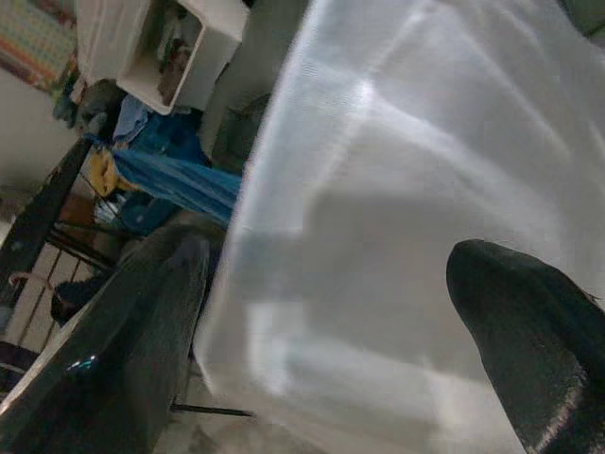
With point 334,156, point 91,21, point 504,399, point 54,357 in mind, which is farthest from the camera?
point 91,21

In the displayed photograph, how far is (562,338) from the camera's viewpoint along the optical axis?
6.1 centimetres

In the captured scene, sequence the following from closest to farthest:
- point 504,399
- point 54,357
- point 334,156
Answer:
point 54,357, point 504,399, point 334,156

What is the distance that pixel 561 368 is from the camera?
0.199 ft

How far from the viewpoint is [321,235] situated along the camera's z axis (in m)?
0.129

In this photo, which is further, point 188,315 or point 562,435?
point 188,315

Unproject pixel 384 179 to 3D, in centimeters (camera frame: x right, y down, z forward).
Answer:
(2.8, -1.7, 13.6)

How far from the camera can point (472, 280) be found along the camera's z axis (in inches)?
3.63

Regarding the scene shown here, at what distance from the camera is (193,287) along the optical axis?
0.088 m

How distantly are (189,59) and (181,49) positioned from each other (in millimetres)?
40

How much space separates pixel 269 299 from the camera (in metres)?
0.122

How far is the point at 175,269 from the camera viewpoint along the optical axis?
0.076m

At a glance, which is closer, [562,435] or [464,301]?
[562,435]

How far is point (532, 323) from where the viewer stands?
68 mm

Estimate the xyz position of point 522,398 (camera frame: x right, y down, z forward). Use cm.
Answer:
(4.0, 3.2, 7.1)

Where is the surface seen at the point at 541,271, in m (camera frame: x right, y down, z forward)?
(0.045, 0.009, 0.072)

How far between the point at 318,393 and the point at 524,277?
0.274 ft

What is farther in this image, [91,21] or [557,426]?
[91,21]

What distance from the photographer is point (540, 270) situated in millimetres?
73

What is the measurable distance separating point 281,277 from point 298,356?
26 millimetres

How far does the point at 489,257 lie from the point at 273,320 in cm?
6.7

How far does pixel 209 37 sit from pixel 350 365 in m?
1.079
